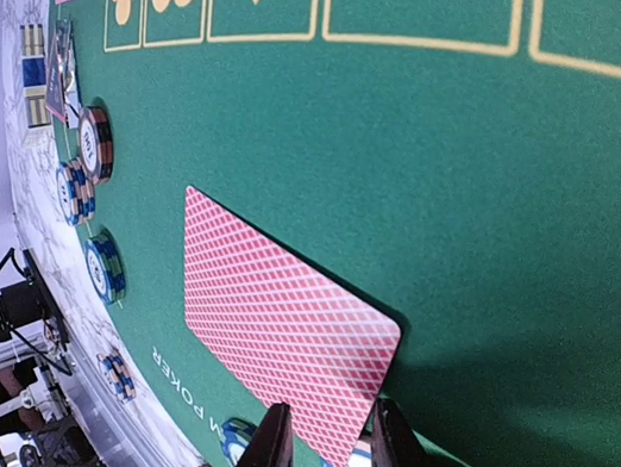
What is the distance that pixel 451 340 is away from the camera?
8.2cm

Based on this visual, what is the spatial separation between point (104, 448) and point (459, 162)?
76.1cm

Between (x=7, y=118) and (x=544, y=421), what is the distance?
0.68 m

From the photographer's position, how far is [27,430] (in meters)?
1.18

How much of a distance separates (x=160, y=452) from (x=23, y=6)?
0.45 m

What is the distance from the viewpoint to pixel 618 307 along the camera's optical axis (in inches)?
2.22

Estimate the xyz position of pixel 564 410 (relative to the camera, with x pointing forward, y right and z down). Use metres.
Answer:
(0.067, 0.051, 0.037)

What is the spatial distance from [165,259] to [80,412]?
0.76 metres

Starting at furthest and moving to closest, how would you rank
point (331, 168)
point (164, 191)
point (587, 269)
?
point (164, 191)
point (331, 168)
point (587, 269)

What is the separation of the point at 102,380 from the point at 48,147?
0.23m

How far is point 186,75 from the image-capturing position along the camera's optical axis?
0.401 feet

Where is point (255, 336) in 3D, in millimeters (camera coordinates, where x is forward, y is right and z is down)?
(130, -18, 33)

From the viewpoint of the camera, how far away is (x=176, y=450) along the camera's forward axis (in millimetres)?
254

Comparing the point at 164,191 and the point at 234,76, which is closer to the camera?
the point at 234,76

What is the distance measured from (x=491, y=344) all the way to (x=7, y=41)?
0.63 meters

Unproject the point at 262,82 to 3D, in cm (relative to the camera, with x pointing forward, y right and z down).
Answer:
(10.0, -1.3, -3.8)

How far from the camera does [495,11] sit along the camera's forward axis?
5.8cm

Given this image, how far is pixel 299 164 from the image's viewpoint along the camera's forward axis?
0.10 meters

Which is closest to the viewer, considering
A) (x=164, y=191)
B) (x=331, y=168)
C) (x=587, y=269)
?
(x=587, y=269)

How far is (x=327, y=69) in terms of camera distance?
0.09 m

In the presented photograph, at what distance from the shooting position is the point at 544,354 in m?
0.07

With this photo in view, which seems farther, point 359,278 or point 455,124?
point 359,278
